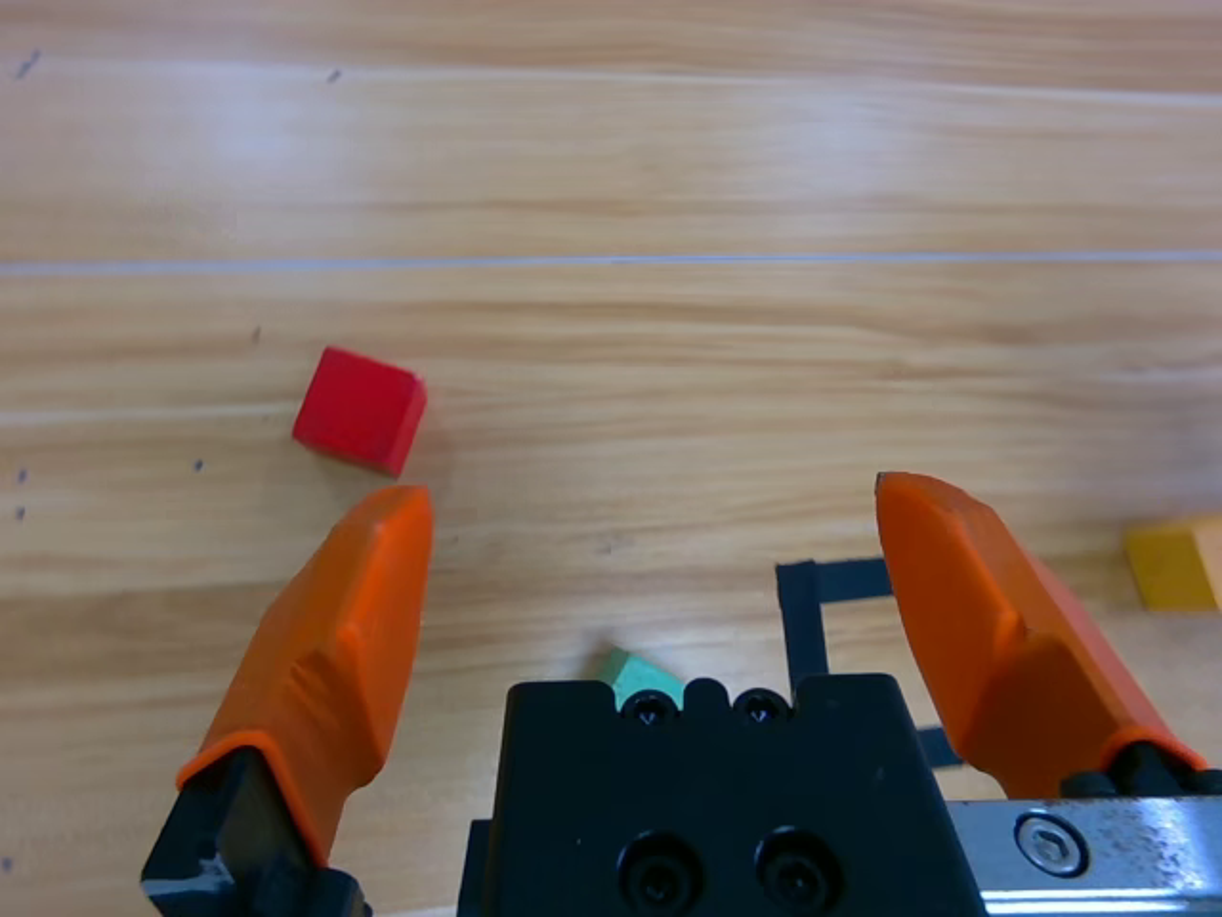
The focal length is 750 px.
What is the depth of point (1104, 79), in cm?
41.7
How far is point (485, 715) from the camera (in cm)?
32.2
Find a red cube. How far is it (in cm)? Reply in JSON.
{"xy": [358, 405], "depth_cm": 29.9}
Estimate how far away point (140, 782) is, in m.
0.299
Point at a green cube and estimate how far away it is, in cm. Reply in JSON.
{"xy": [638, 675], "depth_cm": 30.9}
